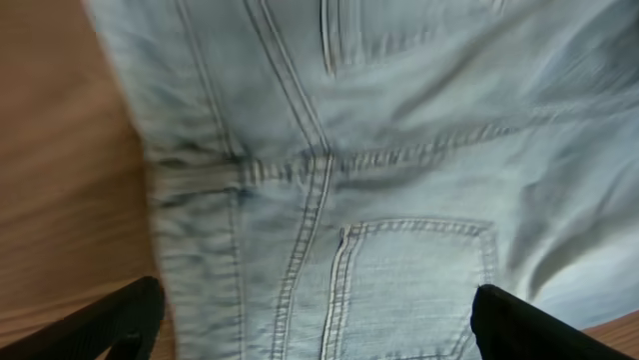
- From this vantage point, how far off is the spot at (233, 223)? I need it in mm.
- approximately 202 millimeters
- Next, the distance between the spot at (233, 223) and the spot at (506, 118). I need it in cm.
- approximately 19.3 centimeters
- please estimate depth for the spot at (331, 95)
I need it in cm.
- approximately 19.2 centimeters
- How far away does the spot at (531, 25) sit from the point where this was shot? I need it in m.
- approximately 0.202 meters
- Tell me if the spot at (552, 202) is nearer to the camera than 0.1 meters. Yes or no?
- no
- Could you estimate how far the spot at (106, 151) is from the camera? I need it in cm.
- approximately 17.8 centimeters
